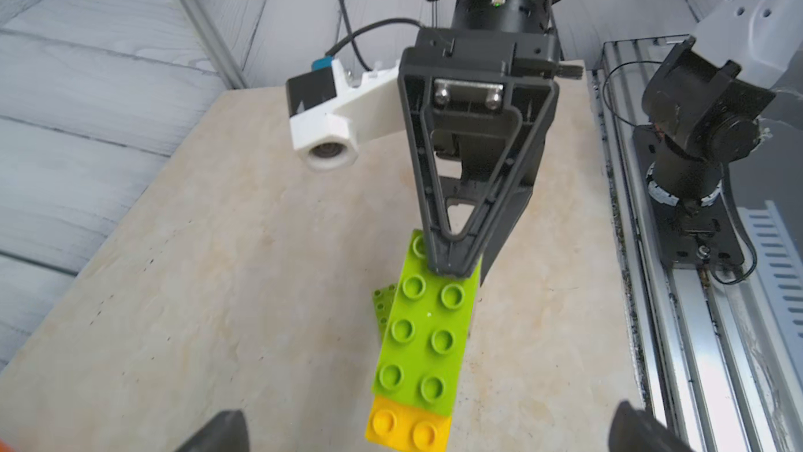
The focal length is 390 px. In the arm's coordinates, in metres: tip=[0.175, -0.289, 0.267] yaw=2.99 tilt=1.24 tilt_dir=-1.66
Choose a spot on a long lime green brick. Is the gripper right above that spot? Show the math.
Long lime green brick: pixel (423, 346)
Going straight down, the gripper lands: below the picture
Error right in the picture ≈ -0.007 m
Error up in the picture ≈ 0.037 m
Picture right, in the arm's axes = (cos(yaw), sin(yaw)) = (cos(2.99), sin(2.99)) = (-0.989, 0.151)
Picture up, in the arm's axes = (-sin(yaw), cos(yaw)) = (-0.151, -0.989)
Move = error right · picture right + error up · picture up = -0.007 · (-0.989, 0.151) + 0.037 · (-0.151, -0.989) = (0.001, -0.038) m
Target = tip + move = (0.175, -0.289) + (0.001, -0.038) = (0.176, -0.327) m
Length of the move = √(0.001² + (-0.038)²) = 0.038 m
Lined up (within 0.02 m)? 0.038 ≥ 0.02, so no
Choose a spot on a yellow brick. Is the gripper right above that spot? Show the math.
Yellow brick: pixel (410, 428)
Going straight down, the gripper lands: below the picture
Error right in the picture ≈ -0.015 m
Error up in the picture ≈ 0.015 m
Picture right, in the arm's axes = (cos(yaw), sin(yaw)) = (cos(2.99), sin(2.99)) = (-0.989, 0.151)
Picture up, in the arm's axes = (-sin(yaw), cos(yaw)) = (-0.151, -0.989)
Move = error right · picture right + error up · picture up = -0.015 · (-0.989, 0.151) + 0.015 · (-0.151, -0.989) = (0.013, -0.017) m
Target = tip + move = (0.175, -0.289) + (0.013, -0.017) = (0.188, -0.306) m
Length of the move = √(0.013² + (-0.017)²) = 0.021 m
Lined up (within 0.02 m)? 0.021 ≥ 0.02, so no
